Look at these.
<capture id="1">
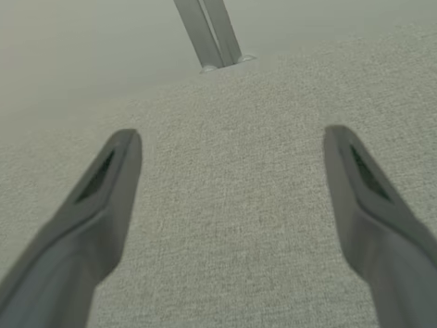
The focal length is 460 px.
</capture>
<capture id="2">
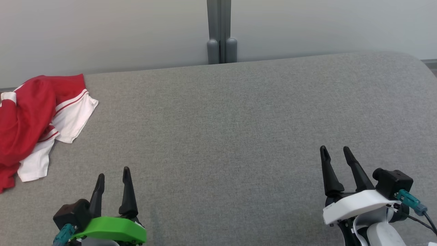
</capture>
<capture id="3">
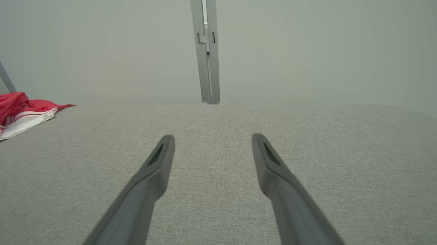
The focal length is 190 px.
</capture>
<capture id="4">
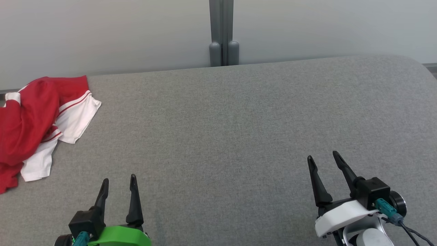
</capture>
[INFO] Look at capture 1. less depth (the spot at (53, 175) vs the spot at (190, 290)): spot at (190, 290)
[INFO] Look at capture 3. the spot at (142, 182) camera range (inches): 3
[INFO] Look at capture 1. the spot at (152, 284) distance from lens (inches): 10
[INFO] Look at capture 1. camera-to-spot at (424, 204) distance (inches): 10
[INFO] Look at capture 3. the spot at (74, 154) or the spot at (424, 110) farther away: spot at (424, 110)
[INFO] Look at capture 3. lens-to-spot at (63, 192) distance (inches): 10
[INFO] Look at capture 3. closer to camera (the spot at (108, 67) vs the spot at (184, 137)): spot at (184, 137)
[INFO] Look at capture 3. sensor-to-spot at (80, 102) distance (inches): 34
